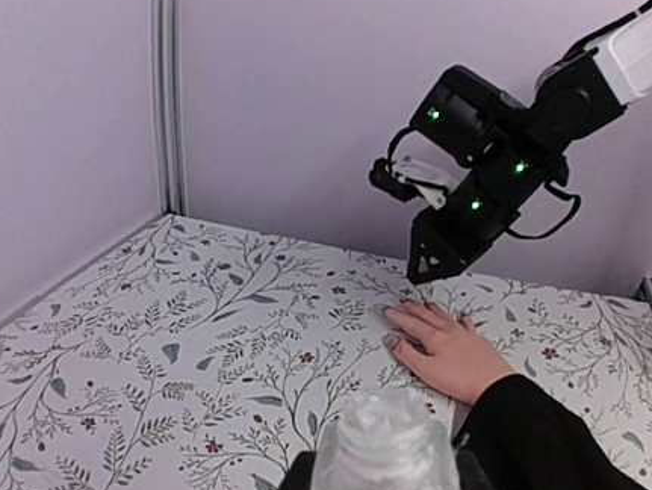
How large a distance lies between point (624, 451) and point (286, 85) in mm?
603

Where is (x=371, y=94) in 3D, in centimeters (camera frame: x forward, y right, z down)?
(66.1, 5.8, -19.9)

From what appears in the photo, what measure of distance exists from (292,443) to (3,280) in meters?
0.39

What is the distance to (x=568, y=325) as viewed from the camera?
0.54m

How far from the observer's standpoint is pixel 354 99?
670mm

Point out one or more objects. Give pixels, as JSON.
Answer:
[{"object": "bottle", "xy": [384, 484]}]

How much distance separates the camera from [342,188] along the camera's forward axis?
73.4cm

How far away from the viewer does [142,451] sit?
1.238 ft

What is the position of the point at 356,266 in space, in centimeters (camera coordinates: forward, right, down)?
(65.2, 3.8, 2.8)

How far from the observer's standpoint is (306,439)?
400 mm

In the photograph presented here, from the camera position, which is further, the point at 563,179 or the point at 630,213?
the point at 630,213

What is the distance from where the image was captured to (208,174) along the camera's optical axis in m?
0.80

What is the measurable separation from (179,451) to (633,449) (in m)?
0.38

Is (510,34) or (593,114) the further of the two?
(510,34)

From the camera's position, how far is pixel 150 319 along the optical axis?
536mm

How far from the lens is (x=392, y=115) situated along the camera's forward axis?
0.66m

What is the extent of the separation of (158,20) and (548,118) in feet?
1.91

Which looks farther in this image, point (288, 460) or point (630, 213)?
point (630, 213)
